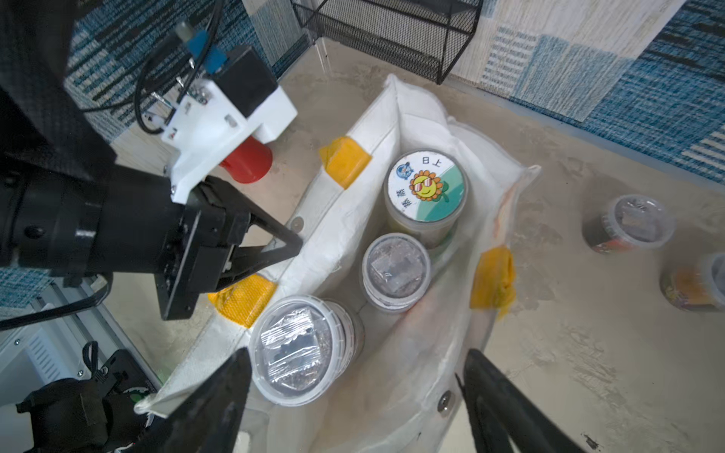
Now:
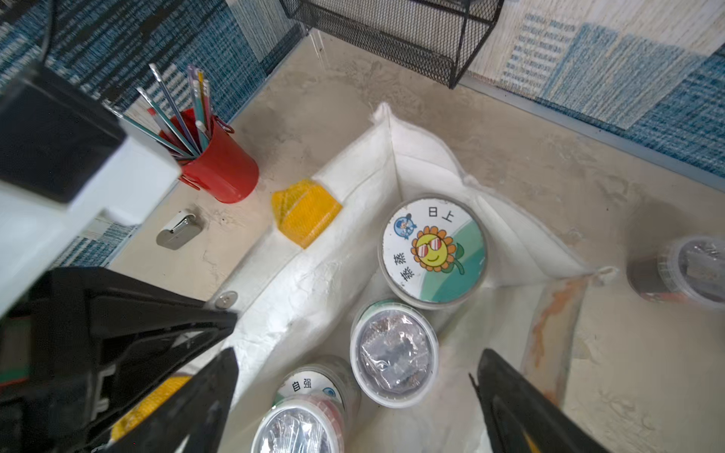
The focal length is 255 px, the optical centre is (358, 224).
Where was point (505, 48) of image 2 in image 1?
[482, 55]
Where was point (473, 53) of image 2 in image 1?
[456, 57]
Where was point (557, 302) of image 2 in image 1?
[506, 197]
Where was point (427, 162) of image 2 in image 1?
[419, 119]
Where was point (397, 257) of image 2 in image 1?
[398, 192]
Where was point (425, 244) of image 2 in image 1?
[420, 182]
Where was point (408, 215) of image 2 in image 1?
[407, 163]
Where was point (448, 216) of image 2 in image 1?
[436, 163]
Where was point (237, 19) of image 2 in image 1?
[255, 27]
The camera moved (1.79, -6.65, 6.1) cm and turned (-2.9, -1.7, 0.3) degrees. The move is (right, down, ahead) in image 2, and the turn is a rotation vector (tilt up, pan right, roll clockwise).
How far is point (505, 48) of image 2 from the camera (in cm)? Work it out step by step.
Match in image 1: (482, 55)
Lens distortion: small, but non-square pixels can throw off triangulation
Depth ≈ 40.2 cm
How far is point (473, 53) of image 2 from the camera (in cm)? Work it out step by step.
Match in image 1: (456, 57)
Lens distortion: small, but non-square pixels can throw off triangulation
Depth ≈ 36.0 cm
